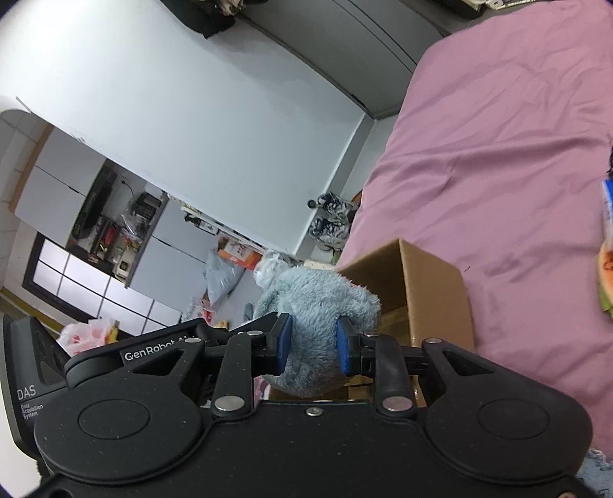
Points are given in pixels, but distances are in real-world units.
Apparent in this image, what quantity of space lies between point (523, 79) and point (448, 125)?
12.5cm

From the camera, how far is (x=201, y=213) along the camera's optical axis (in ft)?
4.500

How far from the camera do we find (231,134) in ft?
3.840

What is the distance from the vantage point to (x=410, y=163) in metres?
0.326

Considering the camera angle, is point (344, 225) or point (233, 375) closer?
point (233, 375)

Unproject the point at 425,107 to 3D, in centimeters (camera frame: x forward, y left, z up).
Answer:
(36.5, -16.5, 21.6)

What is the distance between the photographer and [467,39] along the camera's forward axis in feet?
1.080

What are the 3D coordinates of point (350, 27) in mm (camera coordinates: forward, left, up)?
(932, -155, 960)

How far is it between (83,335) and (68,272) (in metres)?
2.353

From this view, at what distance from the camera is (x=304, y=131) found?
1.330m

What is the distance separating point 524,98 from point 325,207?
1.044 metres

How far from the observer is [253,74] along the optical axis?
45.71 inches

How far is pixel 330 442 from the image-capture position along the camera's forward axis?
46mm

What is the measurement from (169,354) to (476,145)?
0.319 metres

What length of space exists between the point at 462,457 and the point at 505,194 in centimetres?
25.0

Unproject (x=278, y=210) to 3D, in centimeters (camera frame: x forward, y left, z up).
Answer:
(132.9, 16.5, 19.7)

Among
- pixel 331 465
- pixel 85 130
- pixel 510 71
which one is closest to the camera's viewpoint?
pixel 331 465

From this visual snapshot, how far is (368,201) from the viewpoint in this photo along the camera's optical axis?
0.390 metres

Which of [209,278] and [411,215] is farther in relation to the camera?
[209,278]

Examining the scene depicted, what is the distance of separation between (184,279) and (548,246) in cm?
246.1

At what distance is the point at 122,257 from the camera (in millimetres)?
1985

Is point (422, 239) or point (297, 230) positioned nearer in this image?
point (422, 239)

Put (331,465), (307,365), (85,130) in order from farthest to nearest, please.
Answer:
(85,130)
(307,365)
(331,465)
